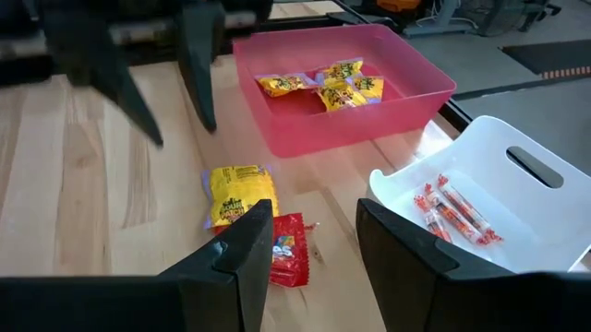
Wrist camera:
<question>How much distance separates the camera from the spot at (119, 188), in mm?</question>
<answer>306</answer>
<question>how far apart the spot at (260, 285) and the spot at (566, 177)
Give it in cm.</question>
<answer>34.1</answer>
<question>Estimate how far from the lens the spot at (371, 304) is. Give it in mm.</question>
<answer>258</answer>
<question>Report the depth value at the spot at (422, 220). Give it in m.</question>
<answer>0.308</answer>
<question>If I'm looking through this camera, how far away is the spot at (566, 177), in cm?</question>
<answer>28.6</answer>
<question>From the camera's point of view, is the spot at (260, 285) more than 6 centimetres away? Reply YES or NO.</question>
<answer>YES</answer>
